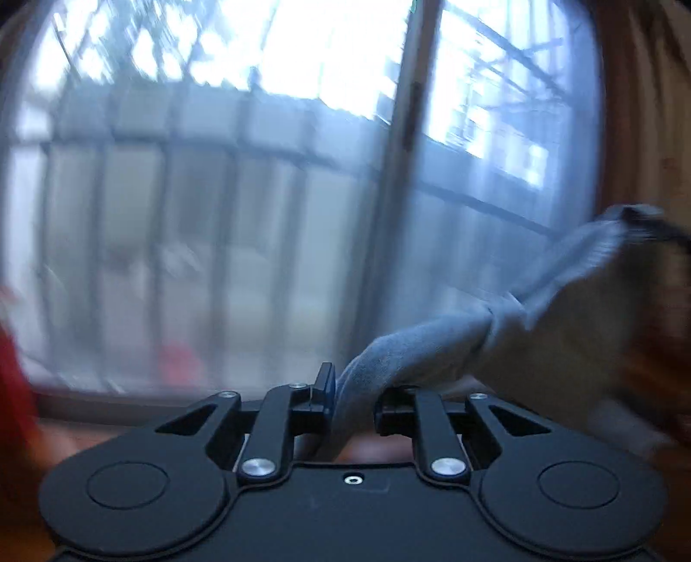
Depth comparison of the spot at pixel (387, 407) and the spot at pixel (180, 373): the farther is the spot at pixel (180, 373).
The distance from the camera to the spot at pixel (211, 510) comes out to 4.6 cm.
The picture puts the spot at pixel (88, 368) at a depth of 42.4 cm.
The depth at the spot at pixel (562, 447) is 5.8 cm.
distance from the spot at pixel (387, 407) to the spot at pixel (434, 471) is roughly 3.9 cm
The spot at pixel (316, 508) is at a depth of 5.0 cm.
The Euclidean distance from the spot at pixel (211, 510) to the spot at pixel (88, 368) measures 58.6 cm.
